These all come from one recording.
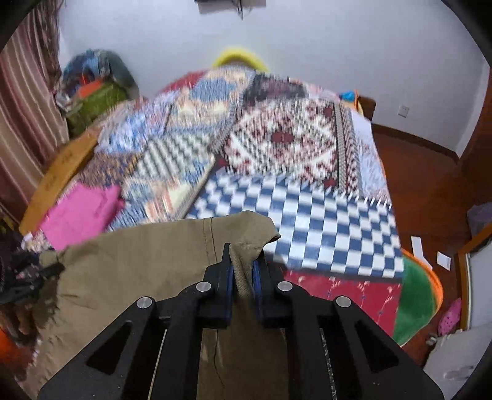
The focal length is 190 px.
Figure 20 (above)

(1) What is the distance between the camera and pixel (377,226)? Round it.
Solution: 0.18 meters
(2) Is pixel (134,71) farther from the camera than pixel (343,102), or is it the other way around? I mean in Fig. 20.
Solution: Pixel (134,71)
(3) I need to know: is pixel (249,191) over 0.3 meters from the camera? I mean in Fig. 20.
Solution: No
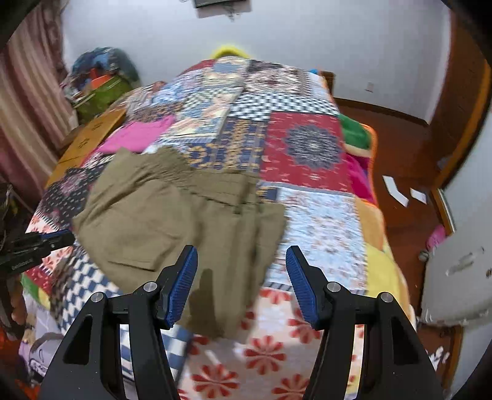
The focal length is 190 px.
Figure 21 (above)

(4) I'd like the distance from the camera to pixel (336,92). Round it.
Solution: 1.35 meters
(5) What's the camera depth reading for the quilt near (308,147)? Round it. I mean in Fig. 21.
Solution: 0.34 meters
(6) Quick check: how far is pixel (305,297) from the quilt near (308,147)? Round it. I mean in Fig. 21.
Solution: 0.32 meters
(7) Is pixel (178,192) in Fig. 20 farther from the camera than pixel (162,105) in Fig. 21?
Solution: No
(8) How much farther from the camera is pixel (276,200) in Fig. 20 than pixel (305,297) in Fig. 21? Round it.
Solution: 0.15 meters
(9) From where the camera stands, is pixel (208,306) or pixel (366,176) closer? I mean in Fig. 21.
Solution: Pixel (208,306)
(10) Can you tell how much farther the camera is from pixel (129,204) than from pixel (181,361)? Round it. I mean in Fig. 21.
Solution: 0.09 meters
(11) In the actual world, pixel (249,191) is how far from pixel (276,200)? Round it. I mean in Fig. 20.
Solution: 0.04 meters
